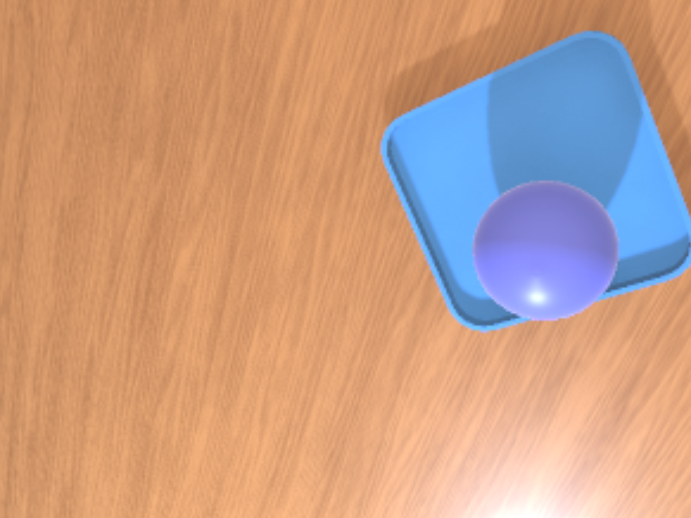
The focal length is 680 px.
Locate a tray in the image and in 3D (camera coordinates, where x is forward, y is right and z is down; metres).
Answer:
[540,134], at (0.294, 0.083, -0.053)

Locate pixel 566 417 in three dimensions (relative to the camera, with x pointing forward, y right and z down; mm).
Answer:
(334, 108, 77)

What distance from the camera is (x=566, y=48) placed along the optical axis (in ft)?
0.921

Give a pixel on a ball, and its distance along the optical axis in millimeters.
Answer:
(544, 250), 253 millimeters

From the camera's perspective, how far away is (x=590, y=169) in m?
0.292

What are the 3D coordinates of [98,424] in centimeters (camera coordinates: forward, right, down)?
(45.3, -16.6, 11.1)

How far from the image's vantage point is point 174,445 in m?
0.434

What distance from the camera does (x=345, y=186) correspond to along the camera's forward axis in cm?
33.7

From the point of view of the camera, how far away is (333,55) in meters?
0.318

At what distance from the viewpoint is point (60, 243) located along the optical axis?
0.414 meters

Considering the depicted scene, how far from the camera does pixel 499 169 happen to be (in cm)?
30.5

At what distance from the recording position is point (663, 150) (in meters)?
0.273
